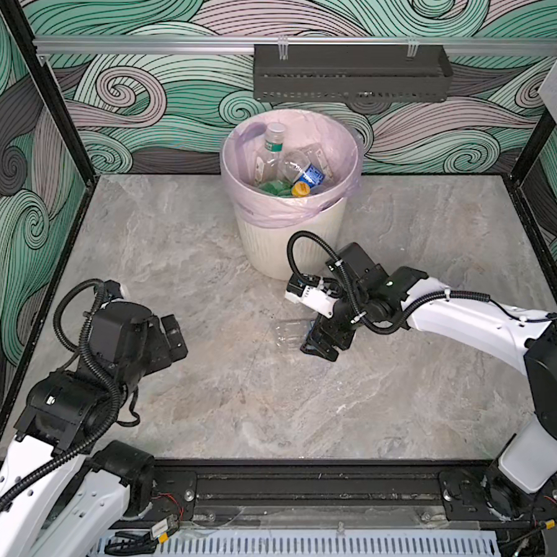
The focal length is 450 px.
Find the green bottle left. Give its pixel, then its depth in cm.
(278, 188), 92.1 cm
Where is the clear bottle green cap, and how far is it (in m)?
(271, 169), 0.971 m
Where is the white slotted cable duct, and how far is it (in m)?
(464, 545), 0.710 m
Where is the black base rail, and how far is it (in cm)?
(193, 493), 74.8 cm
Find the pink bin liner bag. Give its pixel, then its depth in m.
(245, 138), 0.941 m
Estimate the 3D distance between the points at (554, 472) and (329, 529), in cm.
35.4
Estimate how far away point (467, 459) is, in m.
0.799
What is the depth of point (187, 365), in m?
0.898
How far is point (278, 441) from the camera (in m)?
0.809
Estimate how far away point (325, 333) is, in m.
0.757
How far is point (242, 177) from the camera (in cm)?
99.2
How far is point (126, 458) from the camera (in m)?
0.665
